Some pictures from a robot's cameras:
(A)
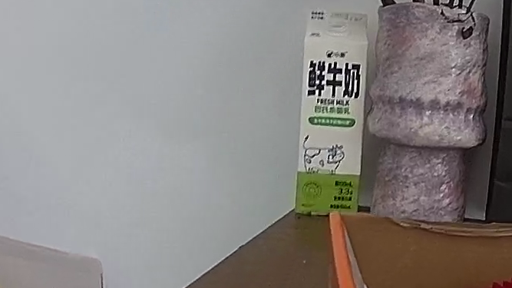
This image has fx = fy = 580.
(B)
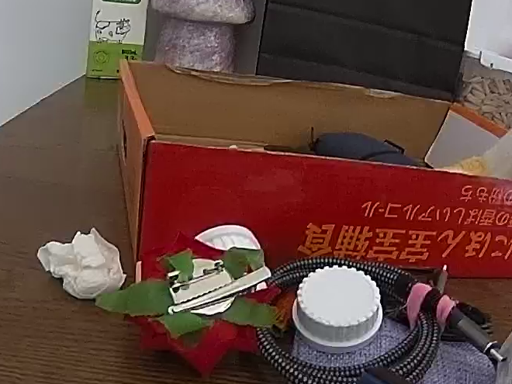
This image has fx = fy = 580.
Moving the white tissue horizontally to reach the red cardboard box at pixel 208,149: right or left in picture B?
right

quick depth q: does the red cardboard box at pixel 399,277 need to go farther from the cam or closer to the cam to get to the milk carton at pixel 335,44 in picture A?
farther

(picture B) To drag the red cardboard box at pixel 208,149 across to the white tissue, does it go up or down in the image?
down

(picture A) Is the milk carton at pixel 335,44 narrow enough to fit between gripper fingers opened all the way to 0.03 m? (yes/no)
no

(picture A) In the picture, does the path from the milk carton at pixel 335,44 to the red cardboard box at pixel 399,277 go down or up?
down

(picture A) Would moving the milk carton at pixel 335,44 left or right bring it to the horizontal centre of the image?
left

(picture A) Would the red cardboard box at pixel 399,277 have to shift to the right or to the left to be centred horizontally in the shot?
left

